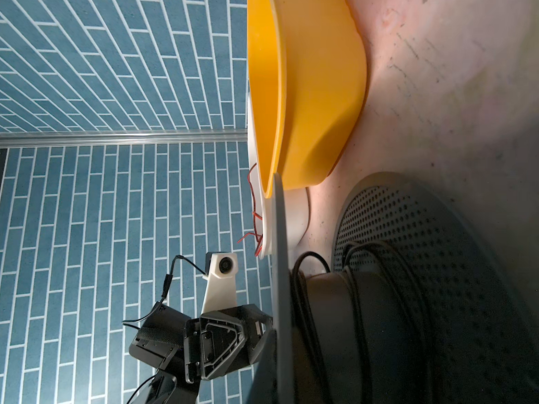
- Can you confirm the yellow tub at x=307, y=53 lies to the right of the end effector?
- Yes
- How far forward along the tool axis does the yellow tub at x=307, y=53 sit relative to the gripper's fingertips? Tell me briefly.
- The yellow tub at x=307, y=53 is 9.9 cm ahead.
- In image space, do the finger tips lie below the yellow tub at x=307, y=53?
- Yes.
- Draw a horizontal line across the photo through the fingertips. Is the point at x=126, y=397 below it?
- Yes.
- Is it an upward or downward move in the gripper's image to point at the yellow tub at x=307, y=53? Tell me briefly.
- It's up.
